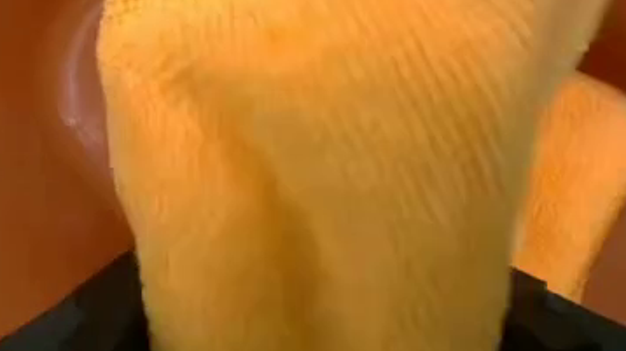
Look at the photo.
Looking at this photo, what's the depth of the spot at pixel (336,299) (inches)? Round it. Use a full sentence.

The distance between the lens and the spot at pixel (336,299) is 3 inches.

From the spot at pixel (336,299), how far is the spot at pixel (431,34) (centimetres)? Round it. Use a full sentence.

The spot at pixel (431,34) lies at a distance from the spot at pixel (336,299) of about 3 centimetres.

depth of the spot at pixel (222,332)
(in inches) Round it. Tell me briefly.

The spot at pixel (222,332) sits 3 inches from the camera.

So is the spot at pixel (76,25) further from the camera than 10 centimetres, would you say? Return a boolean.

True

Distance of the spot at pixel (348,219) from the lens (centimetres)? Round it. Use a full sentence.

The distance from the camera to the spot at pixel (348,219) is 6 centimetres.

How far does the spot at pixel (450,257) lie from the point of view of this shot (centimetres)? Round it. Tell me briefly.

The spot at pixel (450,257) sits 7 centimetres from the camera.

